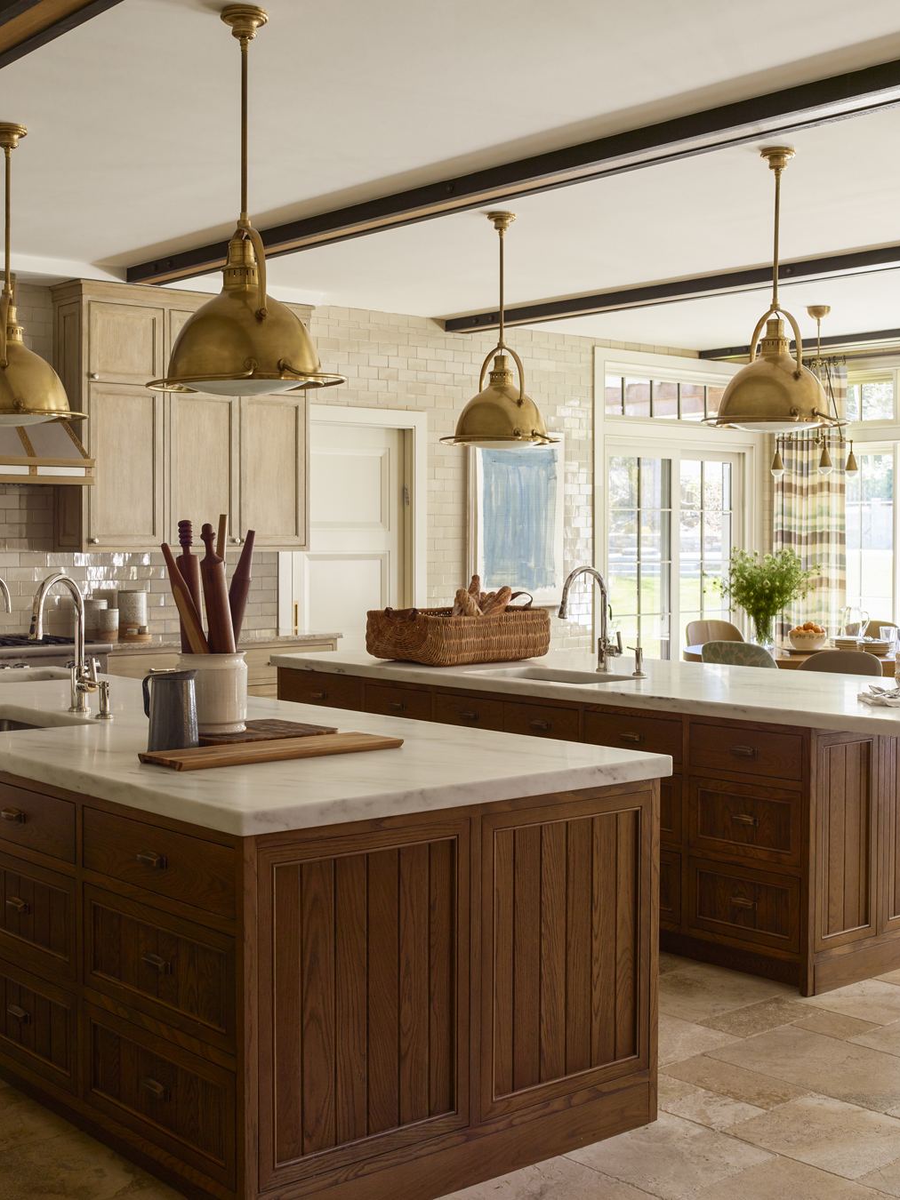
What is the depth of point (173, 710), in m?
3.256
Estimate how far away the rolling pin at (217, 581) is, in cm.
335.7
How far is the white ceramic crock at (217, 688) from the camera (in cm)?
338.7
